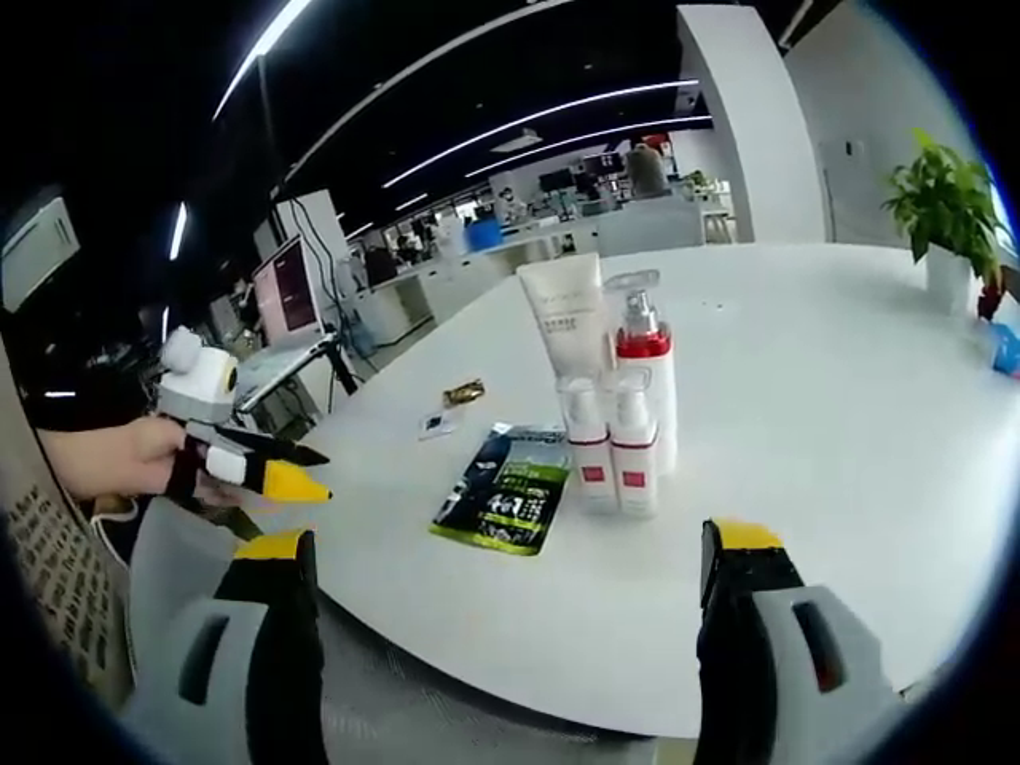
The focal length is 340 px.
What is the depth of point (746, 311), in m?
0.449
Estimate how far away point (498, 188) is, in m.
5.025
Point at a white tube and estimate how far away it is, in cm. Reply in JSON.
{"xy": [561, 287], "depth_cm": 22.4}
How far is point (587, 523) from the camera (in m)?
0.246
